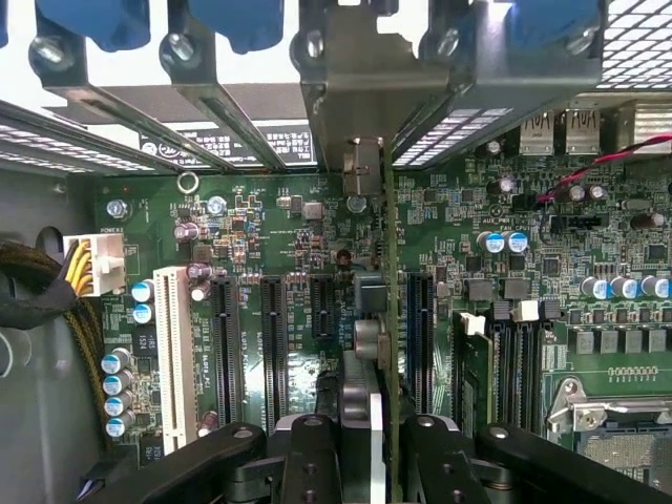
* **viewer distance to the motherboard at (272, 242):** 17.4 centimetres
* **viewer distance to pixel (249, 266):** 17.5 centimetres
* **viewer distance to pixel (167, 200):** 17.2 centimetres
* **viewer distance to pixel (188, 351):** 17.2 centimetres
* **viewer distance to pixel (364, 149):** 11.0 centimetres
